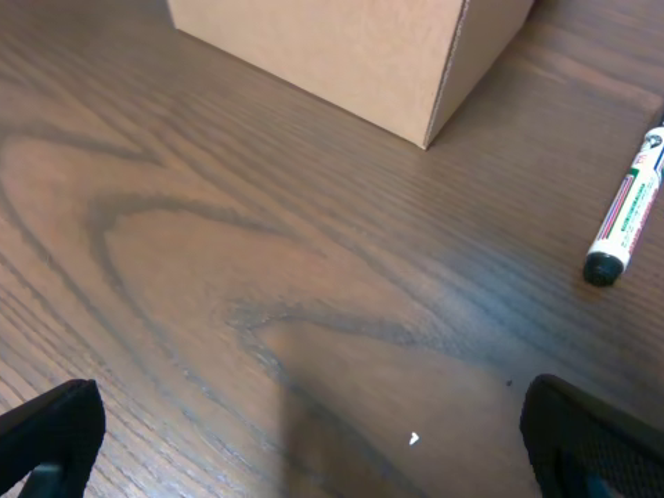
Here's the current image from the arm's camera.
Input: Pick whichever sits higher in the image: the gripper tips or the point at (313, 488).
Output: the gripper tips
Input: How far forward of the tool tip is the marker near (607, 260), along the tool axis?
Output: ~0.10 m
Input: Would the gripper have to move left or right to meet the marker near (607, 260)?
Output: right
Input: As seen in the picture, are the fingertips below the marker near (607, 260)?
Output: yes
